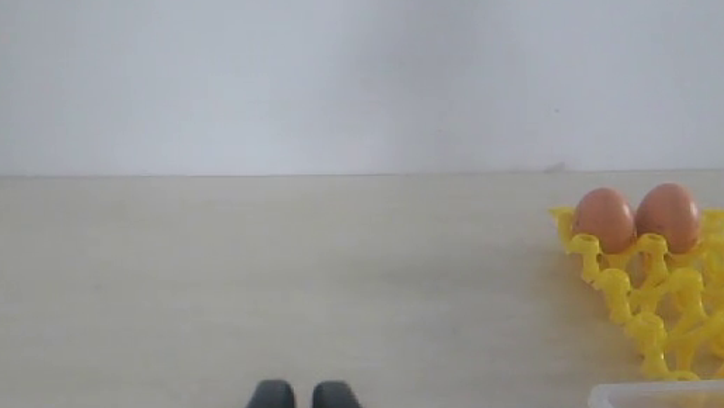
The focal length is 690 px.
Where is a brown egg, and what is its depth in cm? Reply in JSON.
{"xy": [668, 211], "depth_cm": 48.6}
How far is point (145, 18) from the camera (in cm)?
59.6
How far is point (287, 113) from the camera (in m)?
0.659
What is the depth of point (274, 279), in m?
0.519
